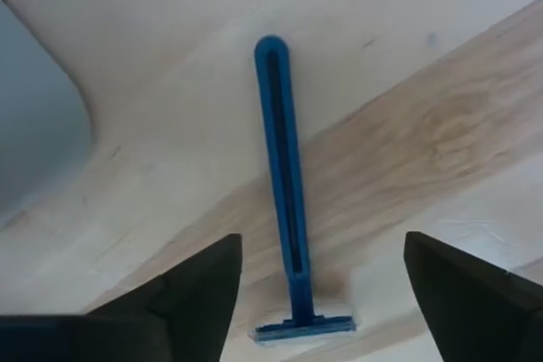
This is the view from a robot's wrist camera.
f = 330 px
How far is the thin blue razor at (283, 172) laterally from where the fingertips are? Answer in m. Left 0.015 m.
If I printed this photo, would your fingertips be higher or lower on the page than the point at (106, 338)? Higher.
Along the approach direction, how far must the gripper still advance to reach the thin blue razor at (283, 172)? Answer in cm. Approx. 1.2 cm.
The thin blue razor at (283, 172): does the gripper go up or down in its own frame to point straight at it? Up.
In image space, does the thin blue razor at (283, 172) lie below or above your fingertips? Above.
